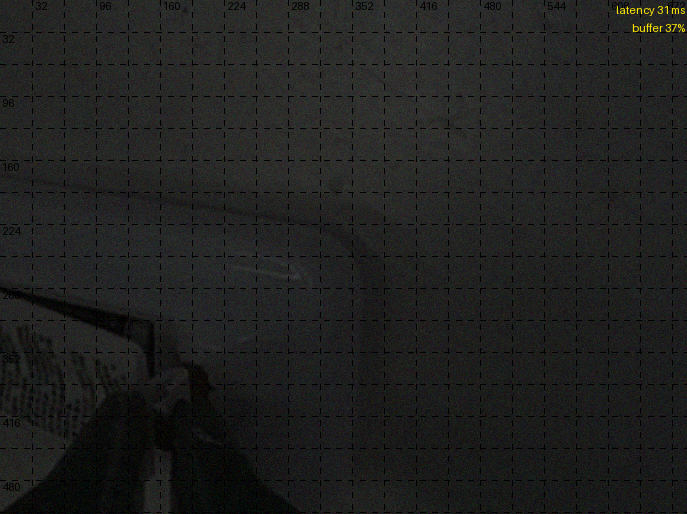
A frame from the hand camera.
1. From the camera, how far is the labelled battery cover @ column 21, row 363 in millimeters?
165
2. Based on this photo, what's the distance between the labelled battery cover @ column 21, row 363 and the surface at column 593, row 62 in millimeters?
100
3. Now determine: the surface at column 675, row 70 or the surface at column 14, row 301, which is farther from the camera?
surface at column 14, row 301
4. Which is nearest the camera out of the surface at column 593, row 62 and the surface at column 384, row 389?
surface at column 593, row 62
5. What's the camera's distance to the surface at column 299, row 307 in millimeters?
148
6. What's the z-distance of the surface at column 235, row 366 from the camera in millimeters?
152
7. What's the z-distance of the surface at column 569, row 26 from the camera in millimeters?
143
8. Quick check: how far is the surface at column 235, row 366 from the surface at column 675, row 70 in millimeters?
72
